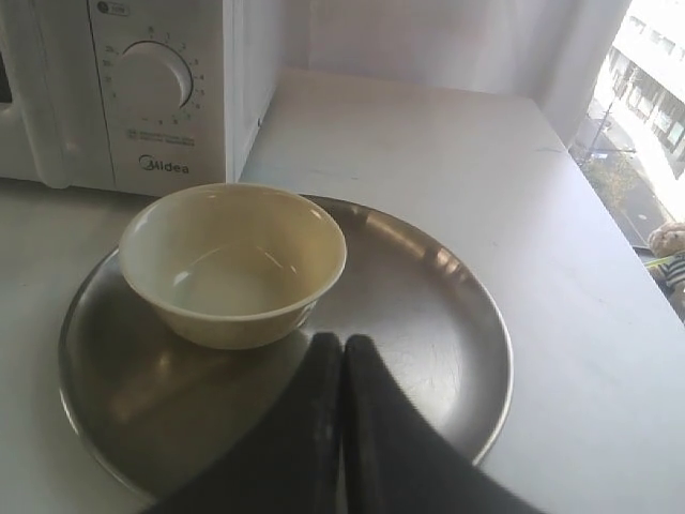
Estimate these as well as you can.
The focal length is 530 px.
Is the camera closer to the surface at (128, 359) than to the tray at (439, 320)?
Yes

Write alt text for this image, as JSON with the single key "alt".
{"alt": "A cream bowl resting on a round metal tray in front of a Midea microwave on a white surface"}

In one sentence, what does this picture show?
A pale cream bowl sits tilted on a round metal tray on a white surface, with a microwave behind it and a dark gripper reaching in from below.

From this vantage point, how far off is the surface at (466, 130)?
25.4 in

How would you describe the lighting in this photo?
It is bright, with daylight reflecting off the pale surfaces.

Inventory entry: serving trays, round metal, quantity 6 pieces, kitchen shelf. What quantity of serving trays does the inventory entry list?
6 pieces

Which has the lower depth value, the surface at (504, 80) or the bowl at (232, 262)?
The bowl at (232, 262)

